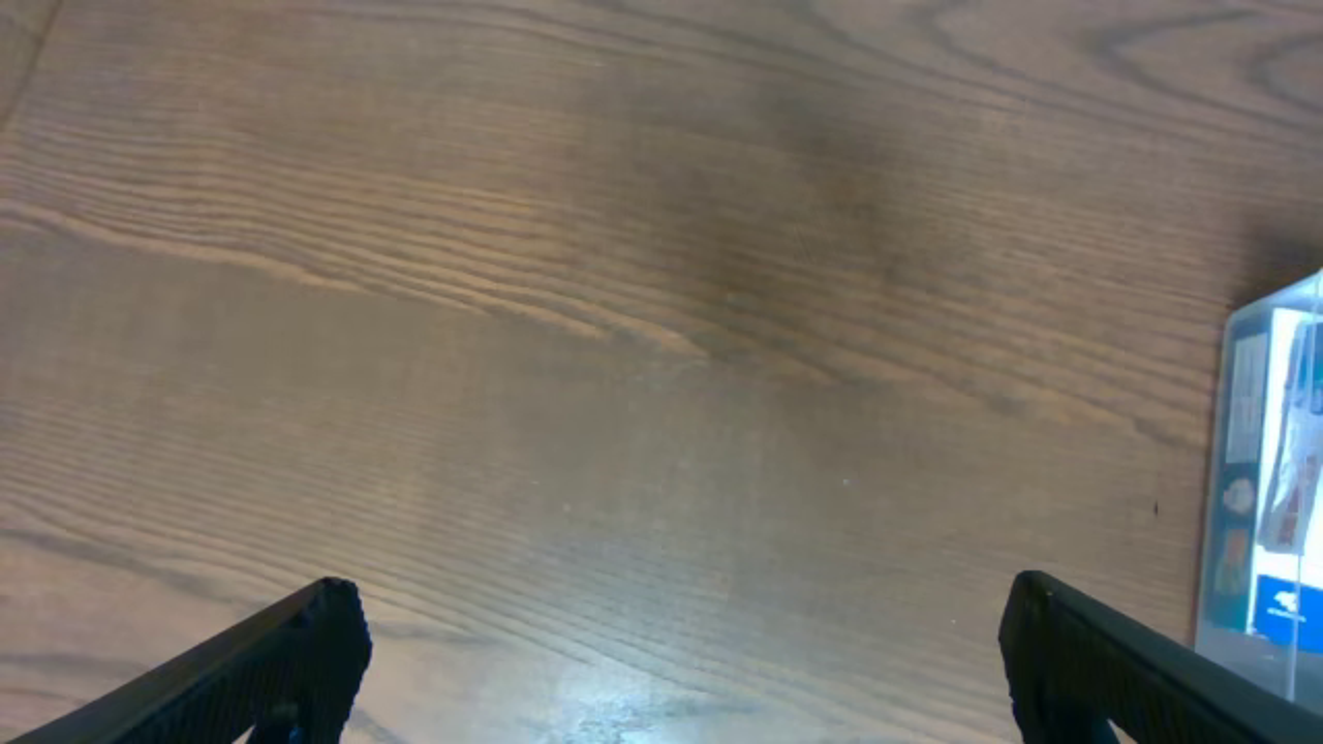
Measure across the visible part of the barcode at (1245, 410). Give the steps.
True span ≈ 6.9 cm
Endpoints: (1241, 462), (1251, 337)
Span in pixels = √((1251 - 1241)² + (462 - 337)²) = 125 px
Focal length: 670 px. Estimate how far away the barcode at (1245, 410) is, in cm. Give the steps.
Depth = focal length × true span / span in pixels = 670 × 6.9 / 125 = 37.0 cm
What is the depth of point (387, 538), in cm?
38.6
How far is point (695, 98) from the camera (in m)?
0.432
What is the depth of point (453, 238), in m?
0.423
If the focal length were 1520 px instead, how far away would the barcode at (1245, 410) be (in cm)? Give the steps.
Depth = focal length × true span / span in pixels = 1520 × 6.9 / 125 = 83.9 cm
